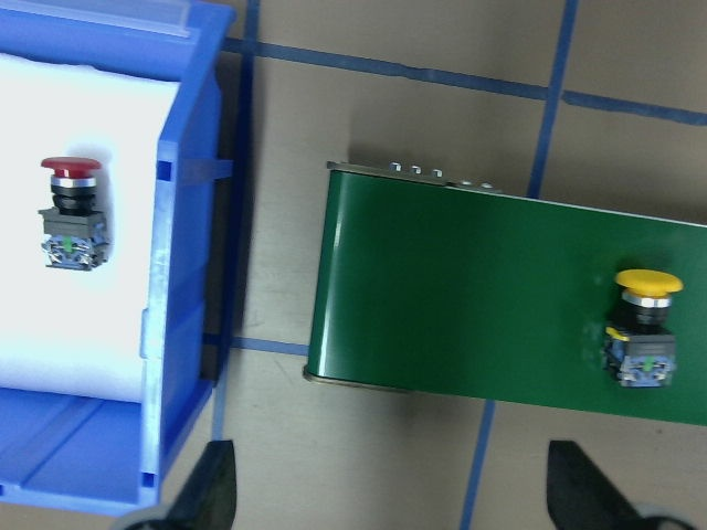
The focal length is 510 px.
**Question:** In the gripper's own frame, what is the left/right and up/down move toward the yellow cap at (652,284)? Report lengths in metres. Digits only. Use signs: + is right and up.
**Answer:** 0.190, 0.024

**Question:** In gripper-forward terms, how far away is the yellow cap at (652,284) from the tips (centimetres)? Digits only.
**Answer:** 19.8

